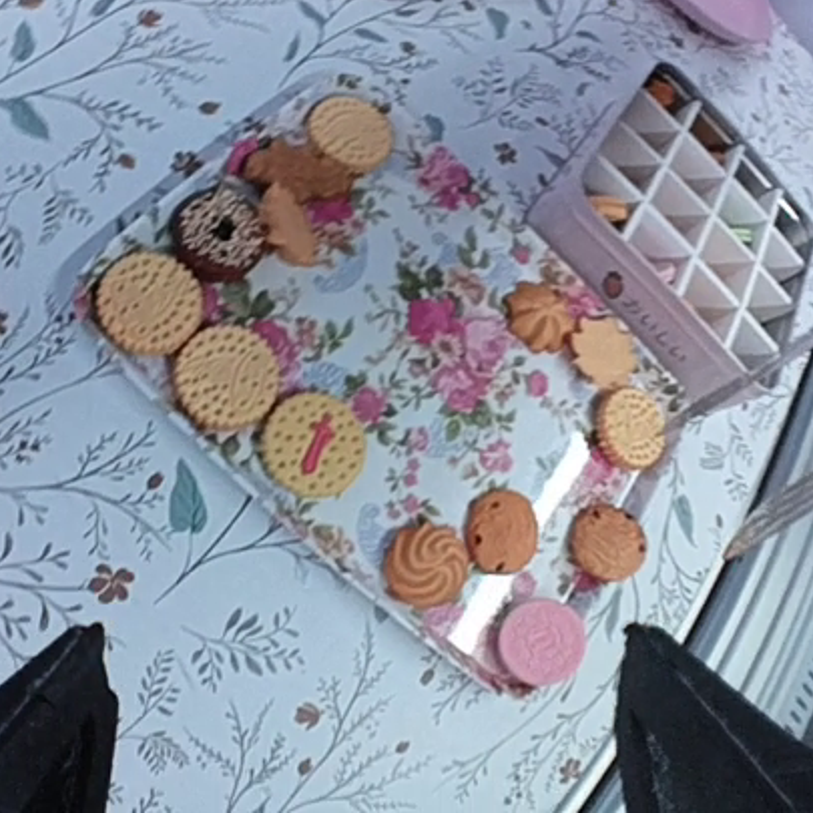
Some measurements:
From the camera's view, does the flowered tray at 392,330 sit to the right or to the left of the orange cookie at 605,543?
left

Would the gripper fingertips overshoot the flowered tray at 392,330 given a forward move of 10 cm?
No

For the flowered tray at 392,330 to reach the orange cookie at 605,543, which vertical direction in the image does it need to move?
down

